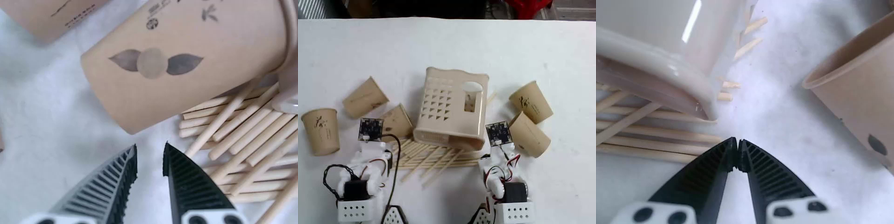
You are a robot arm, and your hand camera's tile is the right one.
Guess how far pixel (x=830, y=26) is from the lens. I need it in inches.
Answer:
Pixel (x=830, y=26) sits about 6.7 in away.
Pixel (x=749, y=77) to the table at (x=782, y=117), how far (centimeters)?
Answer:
~3.9 cm
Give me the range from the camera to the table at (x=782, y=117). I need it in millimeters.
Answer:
160 mm.
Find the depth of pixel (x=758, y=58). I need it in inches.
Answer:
Close to 6.4 in.
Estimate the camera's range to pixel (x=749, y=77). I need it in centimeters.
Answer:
Around 16.0 cm.
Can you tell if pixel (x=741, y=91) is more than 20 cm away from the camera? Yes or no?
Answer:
No
